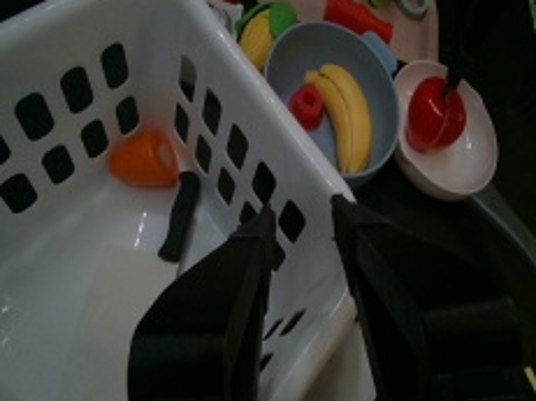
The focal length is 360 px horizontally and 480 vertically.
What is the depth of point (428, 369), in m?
0.071
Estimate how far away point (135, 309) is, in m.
0.240
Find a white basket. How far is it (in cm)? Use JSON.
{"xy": [56, 200], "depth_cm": 24.8}
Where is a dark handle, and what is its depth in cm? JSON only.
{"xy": [186, 200], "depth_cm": 27.1}
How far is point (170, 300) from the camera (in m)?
0.082
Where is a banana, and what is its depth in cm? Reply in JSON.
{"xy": [346, 107], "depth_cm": 33.7}
